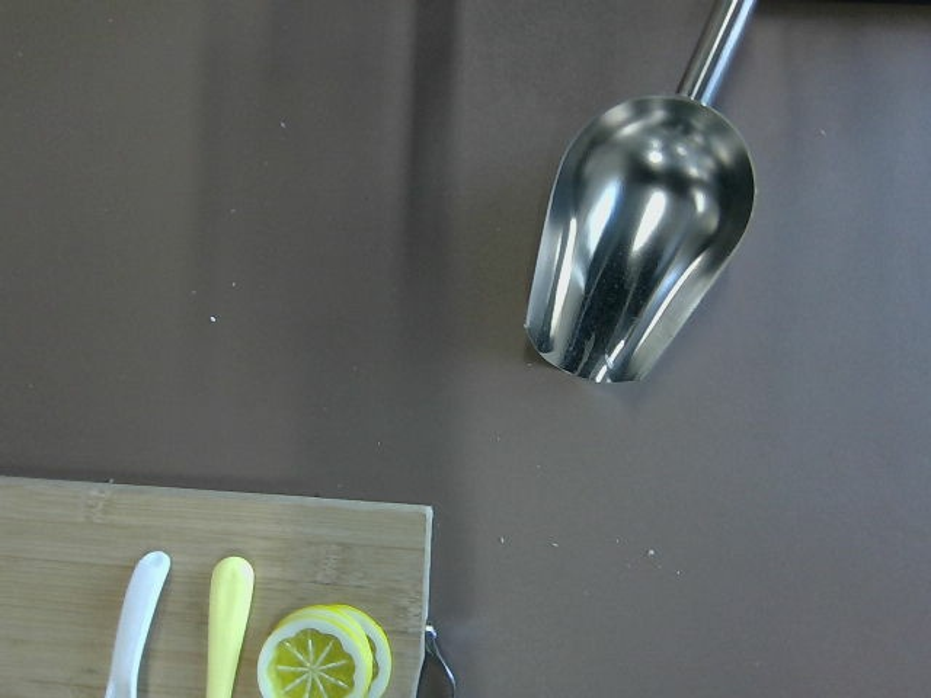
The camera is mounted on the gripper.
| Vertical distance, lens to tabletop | 38 cm |
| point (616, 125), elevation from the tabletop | 4 cm |
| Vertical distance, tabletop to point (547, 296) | 2 cm |
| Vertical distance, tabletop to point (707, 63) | 5 cm |
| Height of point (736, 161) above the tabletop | 4 cm |
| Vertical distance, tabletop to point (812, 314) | 0 cm |
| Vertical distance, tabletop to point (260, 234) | 0 cm |
